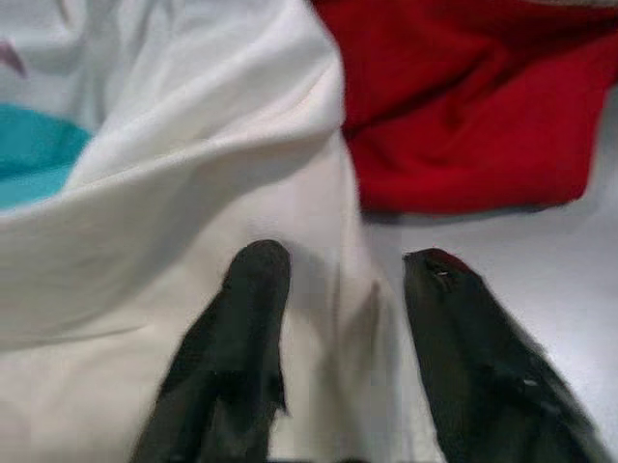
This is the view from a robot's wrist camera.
### Between the surface at 154,136 and the surface at 467,175, how much farther out is the latter?
Roughly 40 mm

### Can you tell how far the red garment located at 464,106 is from the camera?
Roughly 153 mm

